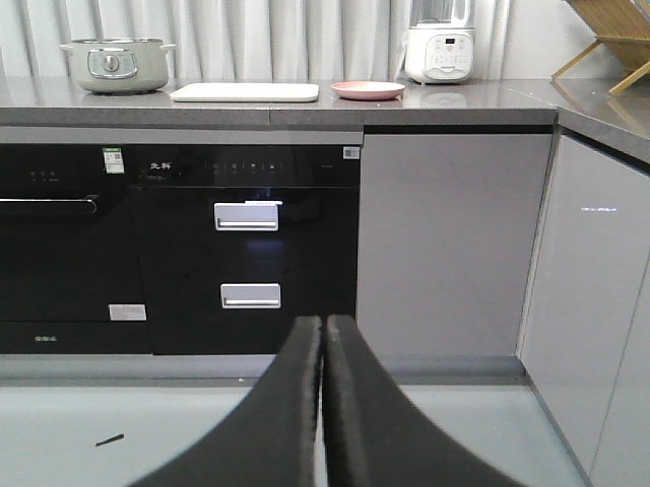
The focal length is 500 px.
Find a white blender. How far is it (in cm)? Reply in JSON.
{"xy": [441, 32], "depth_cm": 152.4}
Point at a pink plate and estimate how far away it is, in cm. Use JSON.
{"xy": [389, 91], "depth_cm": 127.4}
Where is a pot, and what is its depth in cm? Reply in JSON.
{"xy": [105, 65], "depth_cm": 130.0}
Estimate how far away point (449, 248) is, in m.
1.34
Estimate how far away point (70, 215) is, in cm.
129.8
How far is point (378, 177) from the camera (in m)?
1.26
